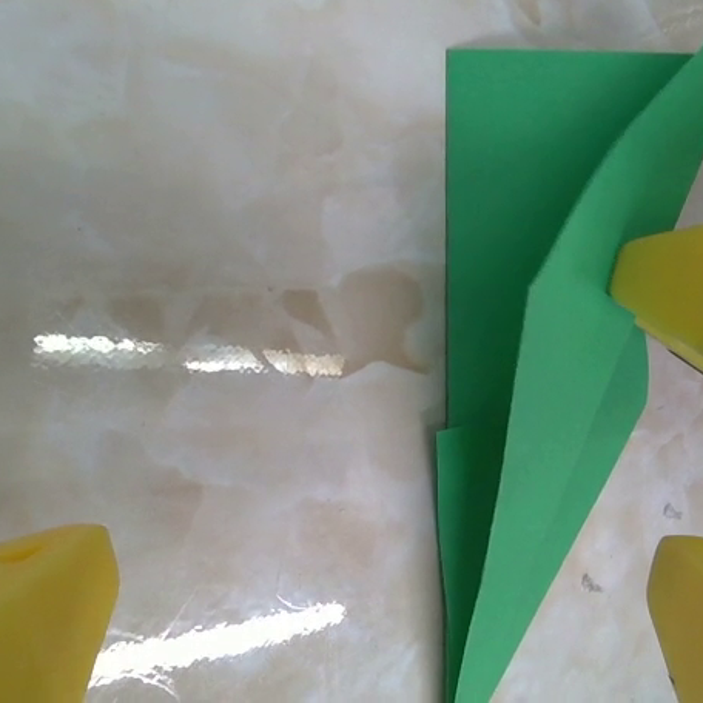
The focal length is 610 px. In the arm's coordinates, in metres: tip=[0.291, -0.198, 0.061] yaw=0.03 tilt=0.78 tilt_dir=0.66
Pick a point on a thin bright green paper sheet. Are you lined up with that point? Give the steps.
Thin bright green paper sheet: pixel (577, 148)
Going straight down, the gripper lands at: (246, 491)
Gap right in the image ≈ 0.108 m
Gap up in the image ≈ 0.091 m
Image right, in the arm's axes = (cos(yaw), sin(yaw)) = (cos(0.03), sin(0.03)) = (1.000, 0.030)
Image up, in the arm's axes = (-sin(yaw), cos(yaw)) = (-0.030, 1.000)
Move = gap right × image right + gap up × image up = 0.108 × (1.000, 0.030) + 0.091 × (-0.030, 1.000) = (0.105, 0.094) m
New position = tip + move = (0.291, -0.198) + (0.105, 0.094) = (0.396, -0.104) m
Distance to move = √(0.105² + 0.094²) = 0.141 m
Lined up (within 0.02 m)? 0.141 ≥ 0.02, so no
